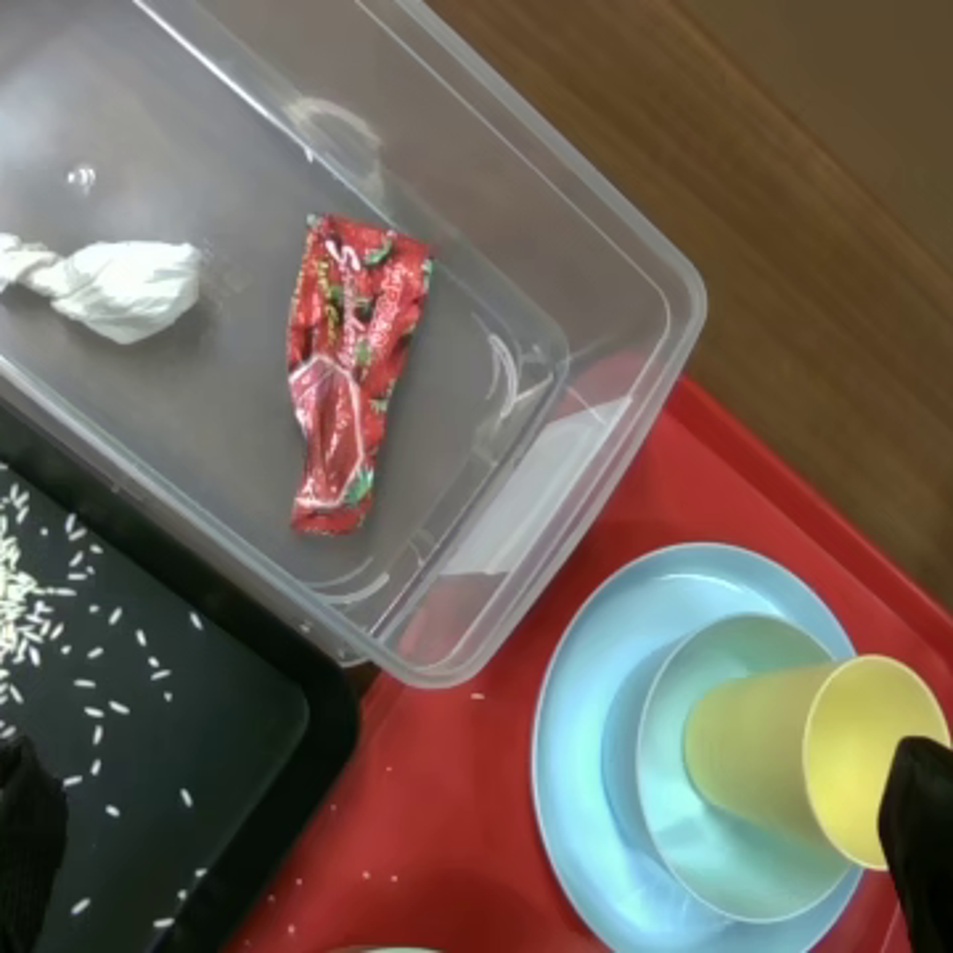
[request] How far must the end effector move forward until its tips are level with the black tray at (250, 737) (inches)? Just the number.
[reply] 6.8
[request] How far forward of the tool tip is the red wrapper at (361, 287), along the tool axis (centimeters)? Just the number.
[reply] 28.6
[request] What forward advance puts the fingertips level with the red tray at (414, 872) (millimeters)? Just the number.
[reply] 160
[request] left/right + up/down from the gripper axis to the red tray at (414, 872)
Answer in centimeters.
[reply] 2.3 left, then 21.1 down
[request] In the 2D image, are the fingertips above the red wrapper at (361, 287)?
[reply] no
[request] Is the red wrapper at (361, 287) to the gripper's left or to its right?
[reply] left
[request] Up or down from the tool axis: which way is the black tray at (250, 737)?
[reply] down
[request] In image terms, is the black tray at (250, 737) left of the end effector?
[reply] yes
